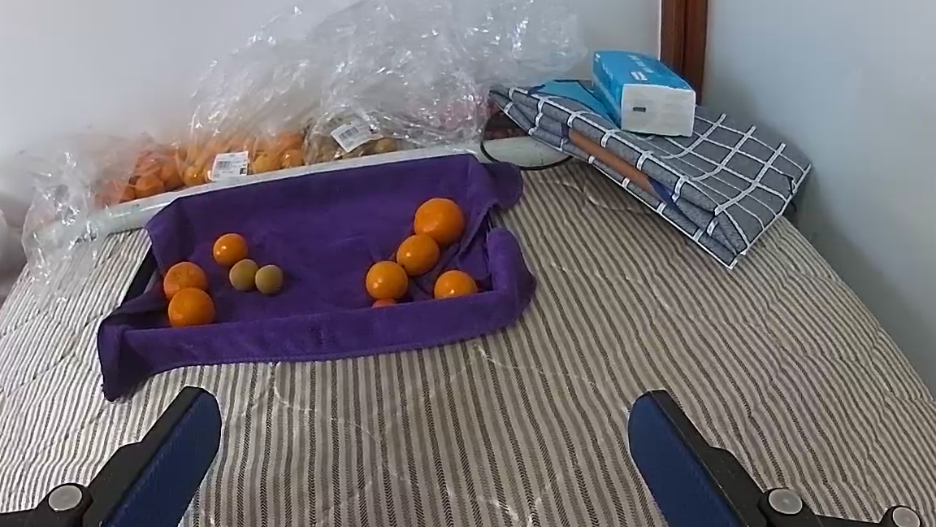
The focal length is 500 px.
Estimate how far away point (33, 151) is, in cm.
59.9
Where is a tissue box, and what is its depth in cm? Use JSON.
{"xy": [643, 92], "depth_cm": 47.1}
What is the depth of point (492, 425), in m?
0.300
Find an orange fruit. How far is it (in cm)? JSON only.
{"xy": [439, 216], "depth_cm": 41.3}
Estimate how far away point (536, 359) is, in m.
0.336
